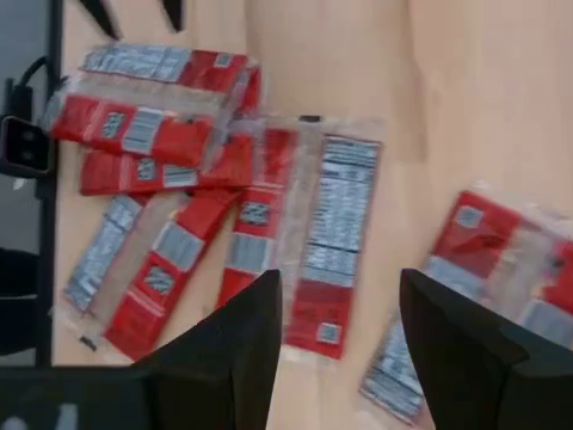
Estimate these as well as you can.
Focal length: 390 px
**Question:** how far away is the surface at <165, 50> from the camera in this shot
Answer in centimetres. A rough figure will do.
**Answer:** Around 34 cm.

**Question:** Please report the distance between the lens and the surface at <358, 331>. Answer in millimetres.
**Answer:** Roughly 276 mm.

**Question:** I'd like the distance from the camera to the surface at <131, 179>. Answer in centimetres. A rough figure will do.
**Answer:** 32 cm or so.

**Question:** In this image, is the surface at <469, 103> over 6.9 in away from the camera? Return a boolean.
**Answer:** true

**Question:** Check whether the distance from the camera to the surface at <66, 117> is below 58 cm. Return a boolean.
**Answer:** true

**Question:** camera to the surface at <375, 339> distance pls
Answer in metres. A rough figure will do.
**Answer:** About 0.27 m.

